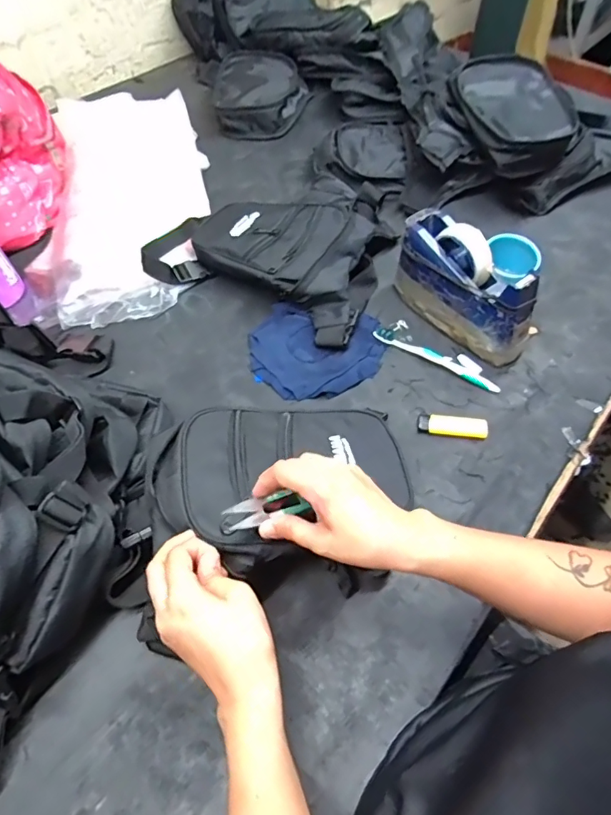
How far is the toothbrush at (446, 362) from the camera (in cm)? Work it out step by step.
Edges: (373, 331), (500, 389)
Actual size across the line of sight ≈ 18.6 cm
Apparent size = √((500 - 373)² + (389 - 331)²) = 140 px
Focal length ≈ 480 px
Distance = focal length · actual size / apparent size = 480 · 18.6 / 140 = 63.8 cm
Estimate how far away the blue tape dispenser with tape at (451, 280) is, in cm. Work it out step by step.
Edges: (395, 274), (535, 331)
Actual size across the line of sight ≈ 20.0 cm
Apparent size = √((535 - 395)² + (331 - 274)²) = 151 px
Distance = focal length · actual size / apparent size = 480 · 20.0 / 151 = 63.6 cm
